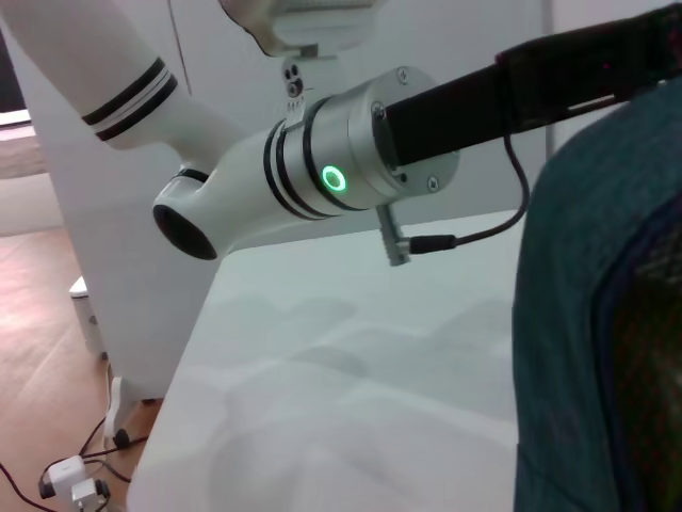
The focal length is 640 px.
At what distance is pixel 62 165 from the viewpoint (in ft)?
4.412

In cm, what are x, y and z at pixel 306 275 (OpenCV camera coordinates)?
(-3.9, 1.6, 60.1)

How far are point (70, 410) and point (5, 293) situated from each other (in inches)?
36.62

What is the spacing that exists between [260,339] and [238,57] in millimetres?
804

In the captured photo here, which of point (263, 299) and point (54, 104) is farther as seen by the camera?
point (54, 104)

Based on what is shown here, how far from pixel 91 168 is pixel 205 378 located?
1025 millimetres

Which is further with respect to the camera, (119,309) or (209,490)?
(119,309)

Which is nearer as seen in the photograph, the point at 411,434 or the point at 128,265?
the point at 411,434

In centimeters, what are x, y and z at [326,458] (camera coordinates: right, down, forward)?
(-1.2, 11.1, 36.1)

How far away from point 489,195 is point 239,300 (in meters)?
0.756

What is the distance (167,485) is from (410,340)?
19.5 centimetres

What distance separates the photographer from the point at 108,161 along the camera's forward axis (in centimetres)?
133.3

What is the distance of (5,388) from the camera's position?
5.853 feet

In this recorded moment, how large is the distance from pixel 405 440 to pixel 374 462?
25 mm

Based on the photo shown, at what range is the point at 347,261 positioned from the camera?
0.622 metres

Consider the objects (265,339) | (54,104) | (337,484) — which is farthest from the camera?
(54,104)

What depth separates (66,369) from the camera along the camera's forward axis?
6.038 ft

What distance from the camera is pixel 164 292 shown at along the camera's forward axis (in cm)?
147.5

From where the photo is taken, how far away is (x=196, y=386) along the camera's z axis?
1.457ft

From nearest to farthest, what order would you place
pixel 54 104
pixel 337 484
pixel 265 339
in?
pixel 337 484
pixel 265 339
pixel 54 104

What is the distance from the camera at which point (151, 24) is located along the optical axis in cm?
115.4

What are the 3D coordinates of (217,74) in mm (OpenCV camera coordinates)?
(-238, -336, 1183)

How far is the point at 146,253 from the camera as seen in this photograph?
4.687 ft
